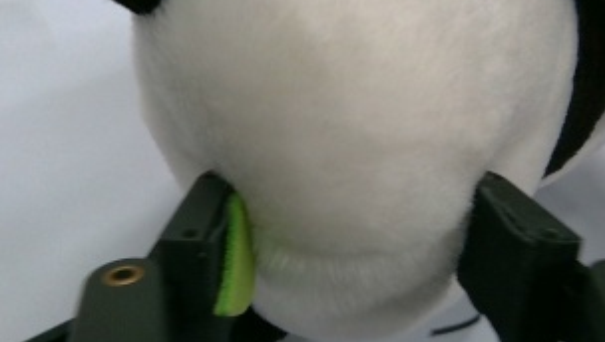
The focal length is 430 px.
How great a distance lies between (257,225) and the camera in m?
0.093

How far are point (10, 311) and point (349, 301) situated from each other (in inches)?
4.36

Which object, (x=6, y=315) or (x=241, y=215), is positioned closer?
(x=241, y=215)

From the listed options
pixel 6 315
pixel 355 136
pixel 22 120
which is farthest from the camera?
pixel 22 120

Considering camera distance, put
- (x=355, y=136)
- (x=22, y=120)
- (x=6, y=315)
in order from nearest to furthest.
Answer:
(x=355, y=136)
(x=6, y=315)
(x=22, y=120)

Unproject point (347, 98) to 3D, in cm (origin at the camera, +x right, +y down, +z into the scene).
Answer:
(0.7, -1.2, 7.2)

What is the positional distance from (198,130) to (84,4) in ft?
0.667

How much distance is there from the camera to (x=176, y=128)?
9.4 centimetres

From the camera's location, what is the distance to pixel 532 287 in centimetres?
7.0

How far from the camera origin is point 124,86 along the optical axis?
0.688ft

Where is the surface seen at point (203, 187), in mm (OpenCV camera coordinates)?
(-20, 4, 90)

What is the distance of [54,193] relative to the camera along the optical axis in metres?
0.165

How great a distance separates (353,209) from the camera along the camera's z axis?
8.2 centimetres

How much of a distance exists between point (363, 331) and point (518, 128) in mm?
57

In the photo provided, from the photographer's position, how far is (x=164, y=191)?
0.177 m

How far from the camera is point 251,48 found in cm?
7.2

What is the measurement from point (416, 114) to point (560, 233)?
3.1 cm

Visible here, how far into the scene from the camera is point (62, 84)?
0.201 meters

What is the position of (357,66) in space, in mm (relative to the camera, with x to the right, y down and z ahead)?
(10, -18, 76)

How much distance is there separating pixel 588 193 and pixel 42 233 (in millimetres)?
273

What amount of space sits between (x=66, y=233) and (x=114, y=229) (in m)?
0.016

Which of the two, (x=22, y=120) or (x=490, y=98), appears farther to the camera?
(x=22, y=120)

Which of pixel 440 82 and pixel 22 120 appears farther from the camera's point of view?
pixel 22 120
